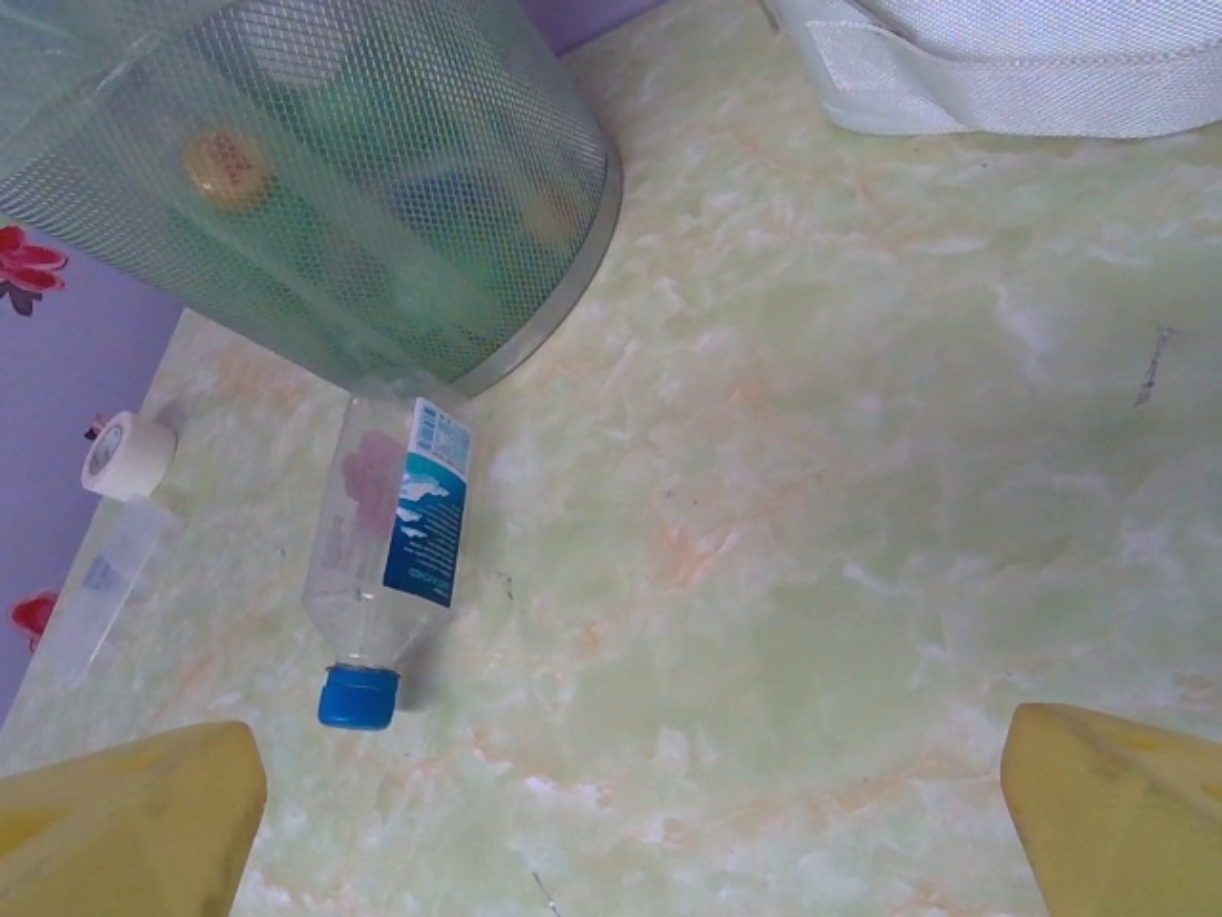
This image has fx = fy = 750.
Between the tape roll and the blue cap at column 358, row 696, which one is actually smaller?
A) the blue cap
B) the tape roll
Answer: A
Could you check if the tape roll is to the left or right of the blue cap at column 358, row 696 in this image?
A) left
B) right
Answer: A
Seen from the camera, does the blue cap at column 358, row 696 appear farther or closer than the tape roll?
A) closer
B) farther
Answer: A
